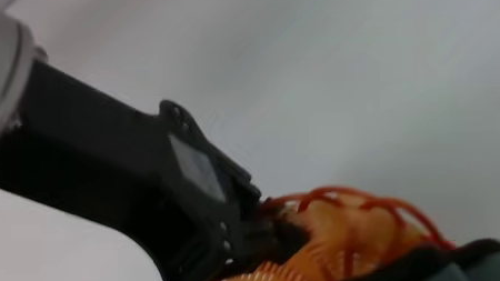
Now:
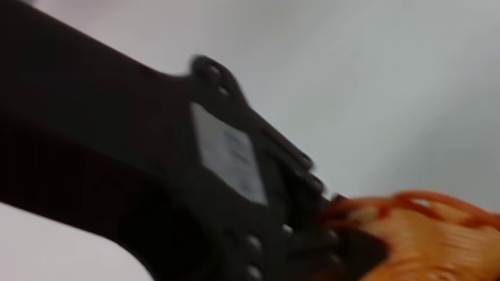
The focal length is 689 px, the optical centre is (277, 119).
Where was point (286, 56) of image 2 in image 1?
[257, 118]
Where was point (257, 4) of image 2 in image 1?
[231, 71]
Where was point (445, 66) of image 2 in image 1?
[397, 129]
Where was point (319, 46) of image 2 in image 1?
[287, 109]
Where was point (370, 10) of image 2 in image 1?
[332, 79]
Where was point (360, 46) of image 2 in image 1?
[323, 110]
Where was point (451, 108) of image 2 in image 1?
[403, 165]
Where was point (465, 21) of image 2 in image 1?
[413, 90]
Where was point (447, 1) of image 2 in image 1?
[398, 73]
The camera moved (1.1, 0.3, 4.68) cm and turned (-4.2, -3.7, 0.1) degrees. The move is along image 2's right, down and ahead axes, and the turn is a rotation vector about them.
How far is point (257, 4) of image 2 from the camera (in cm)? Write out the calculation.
Same point in image 1: (231, 71)
Lens distortion: small
Without the rotation = (231, 71) rotated by (4.2, 3.7, -0.1) degrees = (275, 20)
Parallax in x = 275 - 257 = 18 px
Pixels from centre = 275 - 277 = -2 px
Depth = (focal length * move right - pixels from centre * move ahead) / parallax = (689 * 1.1 - (-2) * 4.68) / 18 = (757.9 - (-9.36)) / 18 = 767.26 / 18 = 42.6 cm
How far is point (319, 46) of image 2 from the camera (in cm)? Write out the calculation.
Same point in image 1: (287, 109)
Lens distortion: small
Without the rotation = (287, 109) rotated by (4.2, 3.7, -0.1) degrees = (332, 58)
Parallax in x = 332 - 319 = 13 px
Pixels from centre = 332 - 277 = 55 px
Depth = (focal length * move right - pixels from centre * move ahead) / parallax = (689 * 1.1 - 55 * 4.68) / 13 = (757.9 - 257.4) / 13 = 500.5 / 13 = 38.5 cm
